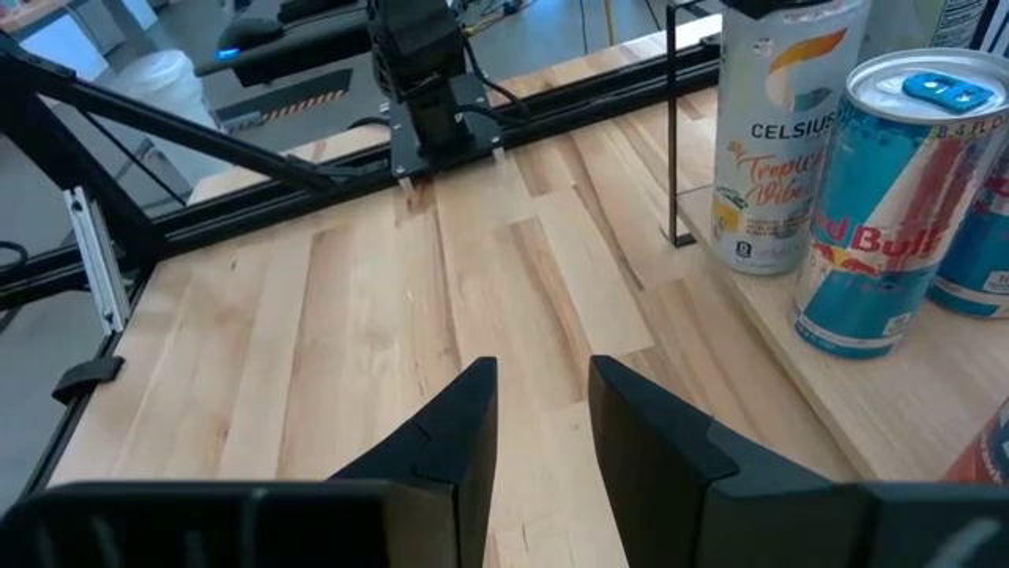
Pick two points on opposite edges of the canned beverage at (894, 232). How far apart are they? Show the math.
Actual size: about 13.8 cm
Edges: (862, 358), (941, 49)
Size in pixels = sqrt((941 - 862)^2 + (358 - 49)^2) = 319 px
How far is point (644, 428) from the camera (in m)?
0.074
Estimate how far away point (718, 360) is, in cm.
32.8
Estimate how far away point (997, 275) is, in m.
0.236
